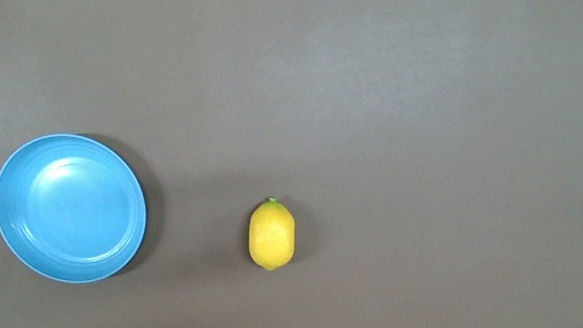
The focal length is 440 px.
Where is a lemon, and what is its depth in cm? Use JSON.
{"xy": [271, 222], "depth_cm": 54.5}
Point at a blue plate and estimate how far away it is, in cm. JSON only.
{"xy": [68, 201], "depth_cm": 59.0}
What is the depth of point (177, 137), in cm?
57.6
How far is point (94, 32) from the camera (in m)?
0.548
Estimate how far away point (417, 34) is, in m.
0.544
